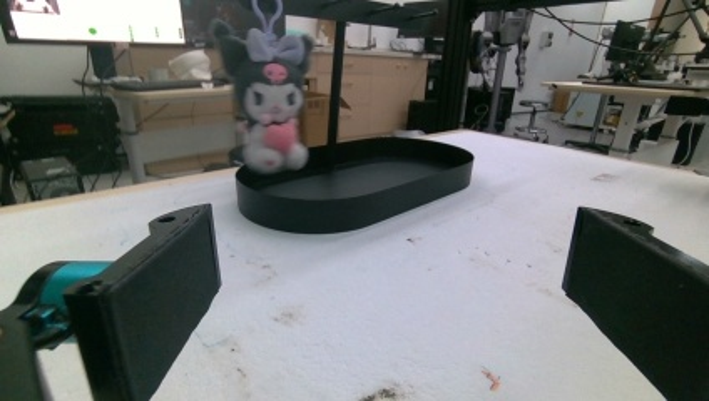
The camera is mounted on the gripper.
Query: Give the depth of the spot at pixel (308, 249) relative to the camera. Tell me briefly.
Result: It's about 27.1 centimeters away.
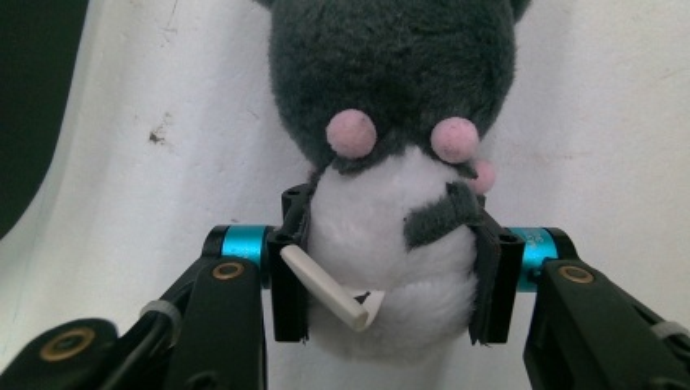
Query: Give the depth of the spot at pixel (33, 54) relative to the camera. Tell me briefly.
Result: It's about 11.9 centimeters away.
